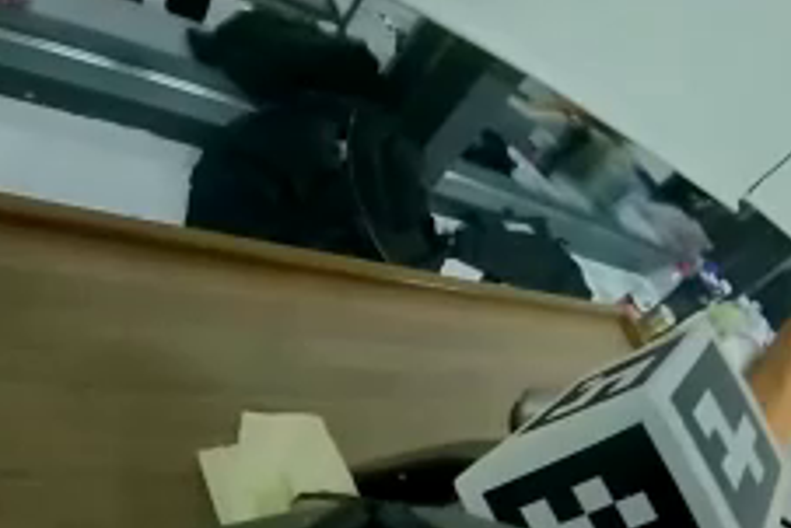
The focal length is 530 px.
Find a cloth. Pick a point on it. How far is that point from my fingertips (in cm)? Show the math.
Where the fingertips would meet: at (394, 498), depth ~ 11.0 cm
Cloth: at (267, 470), depth ~ 24.5 cm
Ahead = object depth - fingertip depth = 24.5 - 11.0 = 13.5 cm
Right of the fingertips ~ -5.2 cm
Down from the fingertips ~ 5.1 cm
Total distance = sqrt(ahead**2 + right**2 + down**2) = sqrt(13.5**2 + (-5.2)**2 + 5.1**2) = 15.3 cm
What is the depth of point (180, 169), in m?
0.757
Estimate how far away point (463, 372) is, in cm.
37.8
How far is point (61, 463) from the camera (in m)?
0.206
